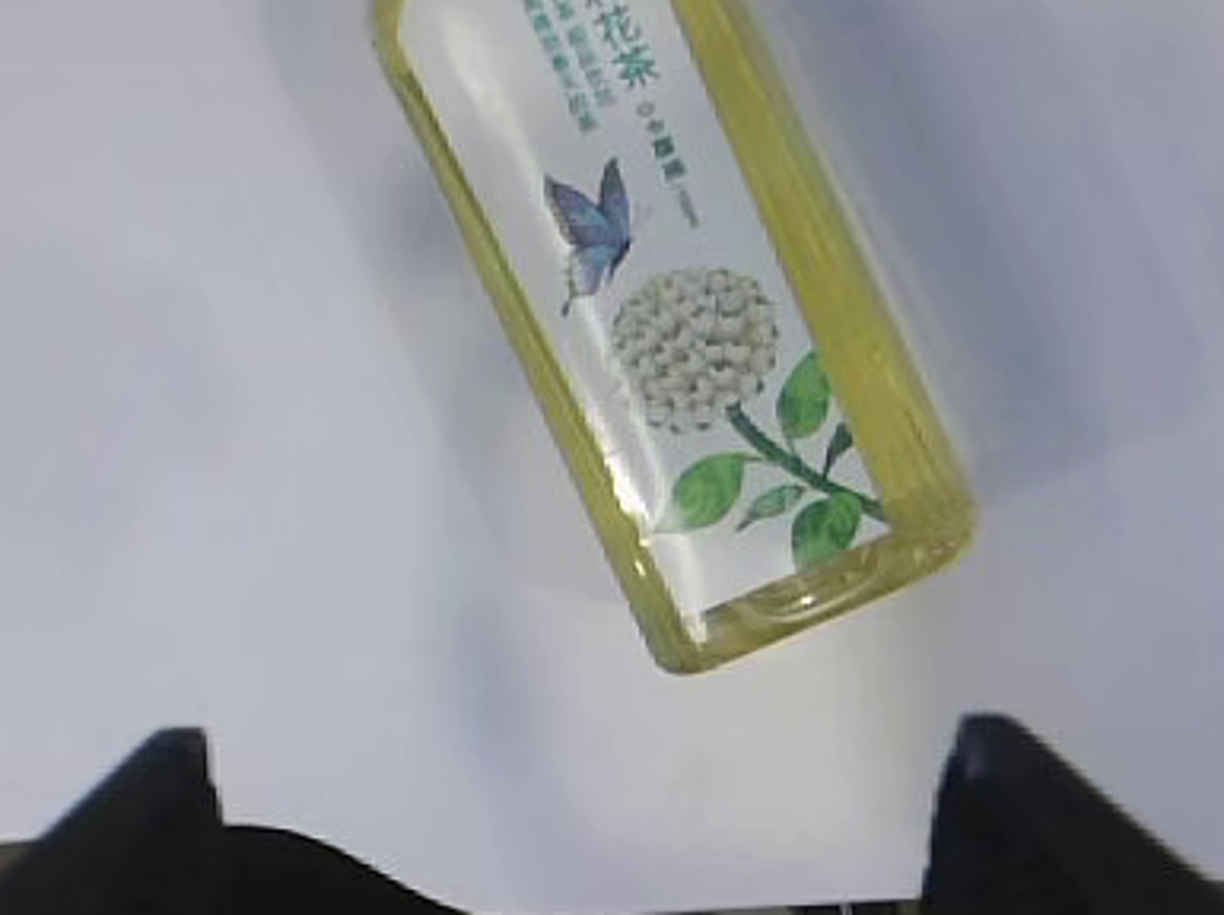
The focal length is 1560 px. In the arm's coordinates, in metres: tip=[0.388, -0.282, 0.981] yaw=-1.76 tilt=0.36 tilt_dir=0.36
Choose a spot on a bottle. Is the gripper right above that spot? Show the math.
Bottle: pixel (573, 55)
Spot straight below the gripper: (710, 506)
Error right in the image ≈ -0.023 m
Error up in the image ≈ 0.070 m
Image right, in the arm's axes = (cos(yaw), sin(yaw)) = (cos(-1.76), sin(-1.76)) = (-0.188, -0.982)
Image up, in the arm's axes = (-sin(yaw), cos(yaw)) = (0.982, -0.188)
Move = error right × image right + error up × image up = -0.023 × (-0.188, -0.982) + 0.070 × (0.982, -0.188) = (0.073, 0.009) m
Goal = tip + move = (0.388, -0.282) + (0.073, 0.009) = (0.461, -0.273) m
Distance to move = √(0.073² + 0.009²) = 0.074 m
Lined up (within 0.02 m)? 0.074 ≥ 0.02, so no
